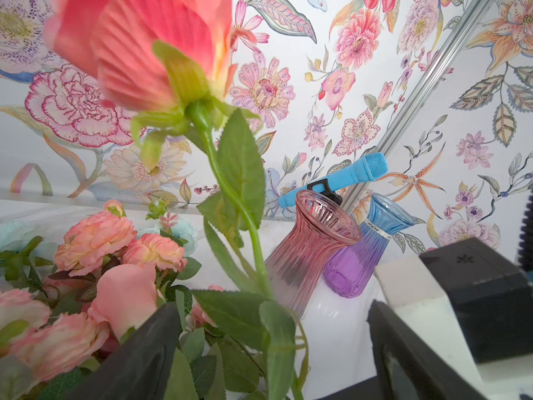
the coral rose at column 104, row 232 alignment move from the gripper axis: 17.7 cm left, 6.7 cm down.
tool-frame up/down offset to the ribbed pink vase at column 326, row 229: 8.4 cm down.
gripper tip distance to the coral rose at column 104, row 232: 23.3 cm.
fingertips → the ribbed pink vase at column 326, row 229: 19.4 cm.
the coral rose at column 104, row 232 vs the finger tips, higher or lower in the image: Higher.
